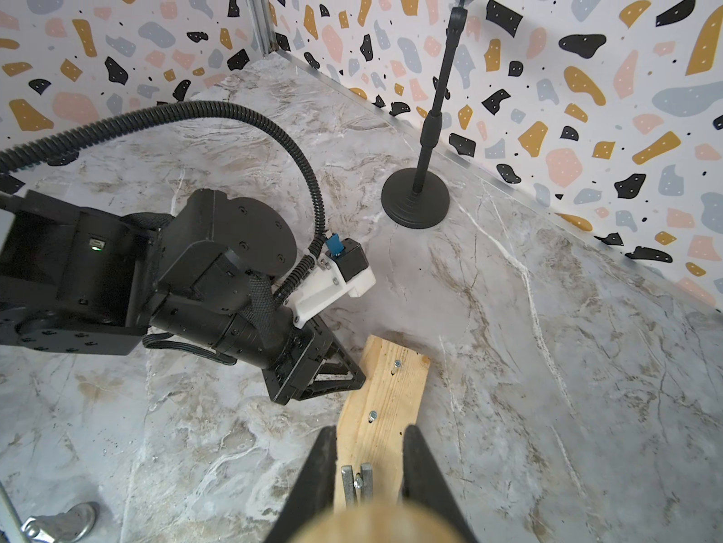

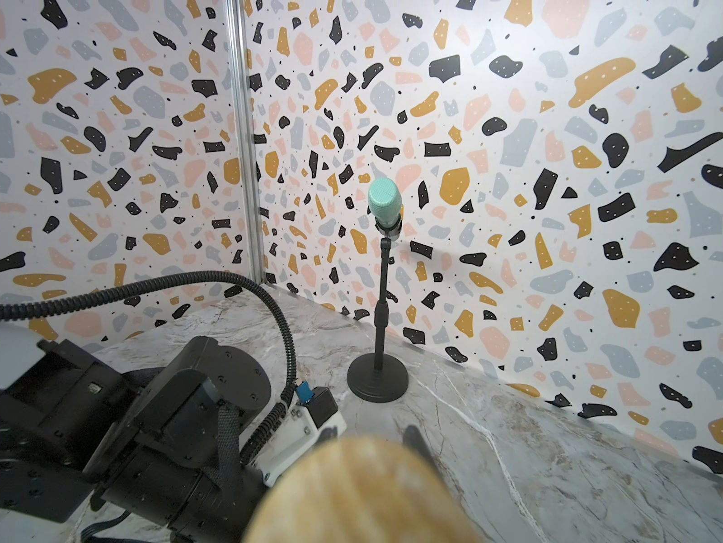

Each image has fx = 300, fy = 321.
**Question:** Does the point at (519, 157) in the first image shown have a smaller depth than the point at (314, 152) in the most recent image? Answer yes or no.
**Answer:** yes

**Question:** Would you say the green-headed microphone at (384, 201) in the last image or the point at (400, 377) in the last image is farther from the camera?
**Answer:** the point at (400, 377) in the last image

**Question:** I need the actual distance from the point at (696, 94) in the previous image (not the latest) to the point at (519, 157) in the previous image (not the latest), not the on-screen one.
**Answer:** around 8.4 inches

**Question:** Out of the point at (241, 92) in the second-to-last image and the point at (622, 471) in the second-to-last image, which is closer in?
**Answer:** the point at (622, 471) in the second-to-last image

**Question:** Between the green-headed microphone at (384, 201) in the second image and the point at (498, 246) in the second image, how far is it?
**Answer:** around 11.1 inches

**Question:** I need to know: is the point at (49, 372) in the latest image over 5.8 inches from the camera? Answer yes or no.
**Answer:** yes

